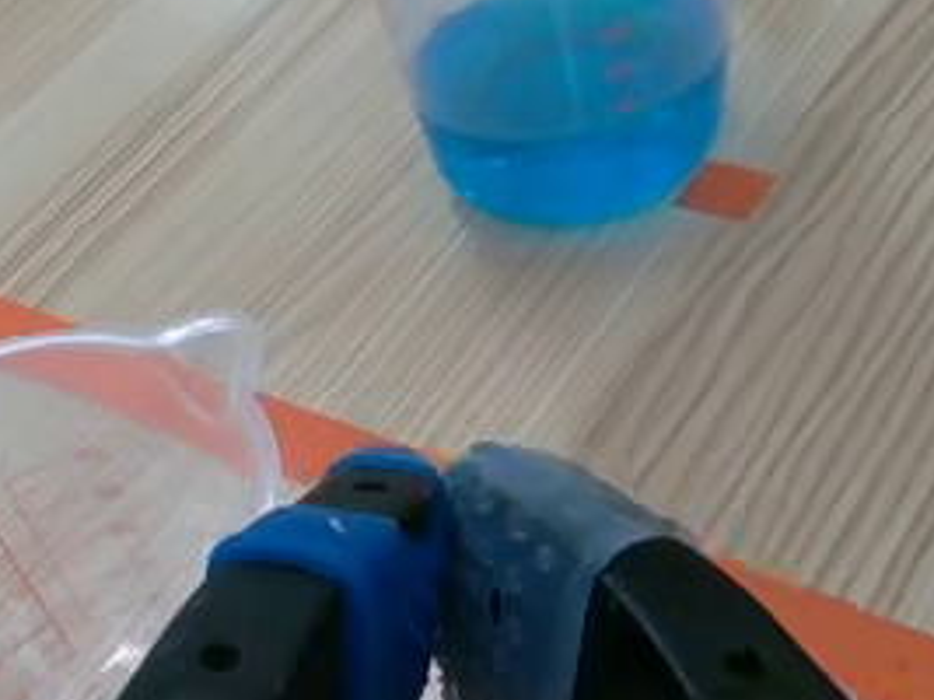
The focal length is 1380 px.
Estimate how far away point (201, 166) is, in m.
0.414
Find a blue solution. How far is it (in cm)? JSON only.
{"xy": [571, 85], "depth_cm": 30.7}
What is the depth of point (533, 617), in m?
0.103
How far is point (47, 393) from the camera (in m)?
0.240
